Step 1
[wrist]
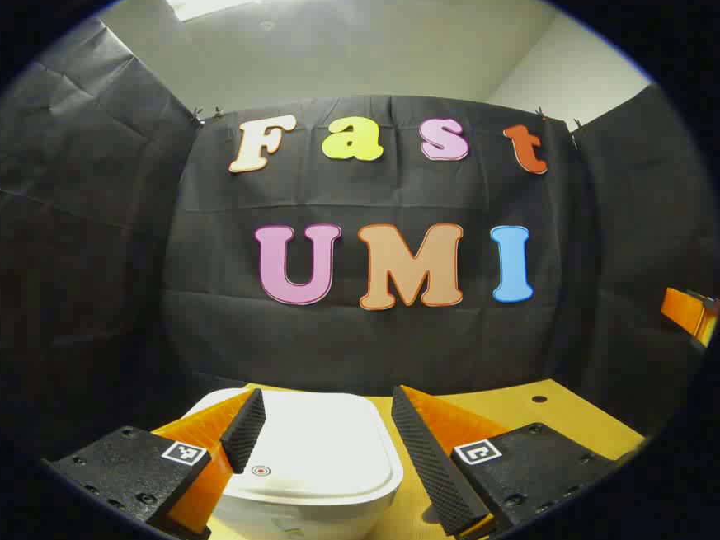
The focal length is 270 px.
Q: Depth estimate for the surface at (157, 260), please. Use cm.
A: 80.2 cm
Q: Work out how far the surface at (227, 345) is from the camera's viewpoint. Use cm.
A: 86.5 cm
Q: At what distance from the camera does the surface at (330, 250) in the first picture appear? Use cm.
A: 85.1 cm
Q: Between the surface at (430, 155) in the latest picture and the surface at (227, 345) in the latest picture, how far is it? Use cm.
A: 110.8 cm
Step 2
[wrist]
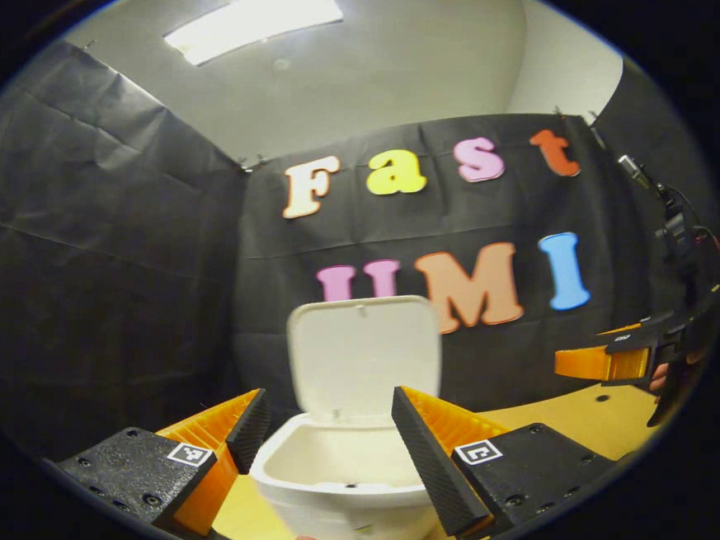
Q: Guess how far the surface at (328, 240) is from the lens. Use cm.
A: 100.1 cm
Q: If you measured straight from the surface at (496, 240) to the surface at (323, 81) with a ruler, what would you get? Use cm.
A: 165.5 cm
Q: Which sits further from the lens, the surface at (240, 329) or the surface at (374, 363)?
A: the surface at (240, 329)
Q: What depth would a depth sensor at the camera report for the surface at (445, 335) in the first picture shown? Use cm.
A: 79.9 cm
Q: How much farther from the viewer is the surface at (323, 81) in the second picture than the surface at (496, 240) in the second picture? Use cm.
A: 56.3 cm
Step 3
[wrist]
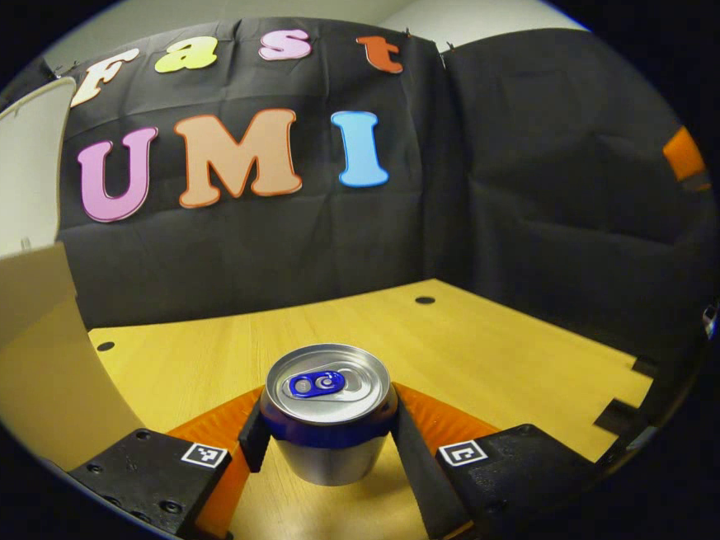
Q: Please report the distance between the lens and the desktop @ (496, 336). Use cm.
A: 47.8 cm
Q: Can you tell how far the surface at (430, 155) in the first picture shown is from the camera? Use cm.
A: 84.6 cm
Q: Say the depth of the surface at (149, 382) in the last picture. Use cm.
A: 31.4 cm
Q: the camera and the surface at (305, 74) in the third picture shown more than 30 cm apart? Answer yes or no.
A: yes
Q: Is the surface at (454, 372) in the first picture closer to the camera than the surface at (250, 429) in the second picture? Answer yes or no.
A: no
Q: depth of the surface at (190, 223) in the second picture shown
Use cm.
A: 79.0 cm
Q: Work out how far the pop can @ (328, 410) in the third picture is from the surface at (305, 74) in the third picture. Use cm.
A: 92.8 cm
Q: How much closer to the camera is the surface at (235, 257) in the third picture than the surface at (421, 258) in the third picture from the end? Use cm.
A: 18.2 cm
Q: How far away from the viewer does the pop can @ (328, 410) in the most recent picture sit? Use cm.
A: 9.6 cm
